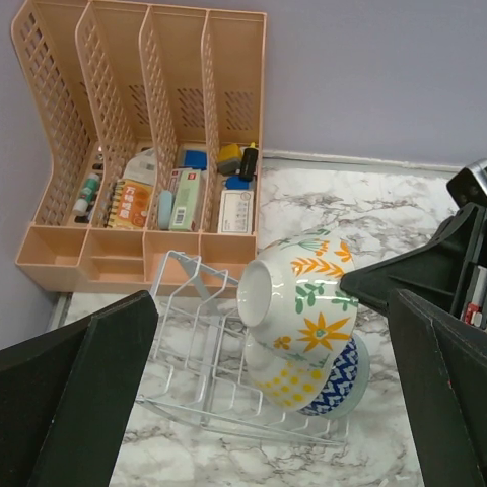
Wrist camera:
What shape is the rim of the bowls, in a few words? Round.
Measured only along the gripper's pointing direction, how far away from the fingertips is the yellow-dotted bowl at (282,384), in centimetres? 7.4
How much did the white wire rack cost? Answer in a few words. Can't tell from the photo.
Does reaching the blue-patterned bowl at (336,384) mean moving the hand left or right? right
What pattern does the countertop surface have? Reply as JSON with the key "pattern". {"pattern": "marbled"}
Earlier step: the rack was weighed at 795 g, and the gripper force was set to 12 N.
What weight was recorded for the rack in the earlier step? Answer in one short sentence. The rack was weighed at 795 g.
How far to go forward till I'm level with the blue-patterned bowl at (336,384), in centimetres? 8.2
